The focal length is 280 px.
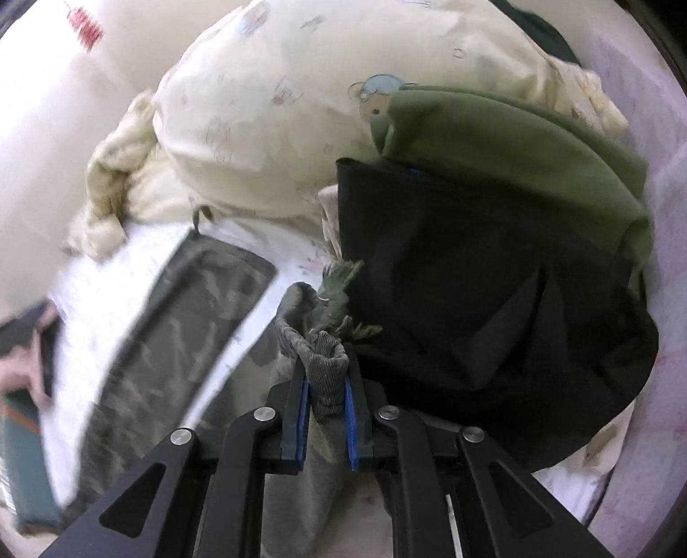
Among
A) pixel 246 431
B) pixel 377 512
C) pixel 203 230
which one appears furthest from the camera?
pixel 203 230

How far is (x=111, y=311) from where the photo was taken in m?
0.501

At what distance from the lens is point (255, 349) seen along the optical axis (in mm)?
318

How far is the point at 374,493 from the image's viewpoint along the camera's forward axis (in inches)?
7.88

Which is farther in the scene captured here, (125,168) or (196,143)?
(125,168)

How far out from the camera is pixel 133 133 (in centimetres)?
56.4

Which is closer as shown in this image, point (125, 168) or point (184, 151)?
point (184, 151)

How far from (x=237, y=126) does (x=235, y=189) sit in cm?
9.5

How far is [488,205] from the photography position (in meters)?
0.142

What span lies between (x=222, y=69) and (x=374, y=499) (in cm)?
48.0

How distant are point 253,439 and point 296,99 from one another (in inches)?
10.39

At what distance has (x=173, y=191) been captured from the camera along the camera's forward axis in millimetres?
528

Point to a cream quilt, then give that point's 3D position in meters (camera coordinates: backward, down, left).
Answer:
[271, 105], at (-0.231, -0.175, 0.069)

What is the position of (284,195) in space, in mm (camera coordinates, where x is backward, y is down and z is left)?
(-319, -102, 71)

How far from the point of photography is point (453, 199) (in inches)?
5.85

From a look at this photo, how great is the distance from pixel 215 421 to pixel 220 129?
0.361 metres

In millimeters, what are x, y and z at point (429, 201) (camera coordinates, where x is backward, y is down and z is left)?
(-154, -46, -51)

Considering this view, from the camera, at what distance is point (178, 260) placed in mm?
462
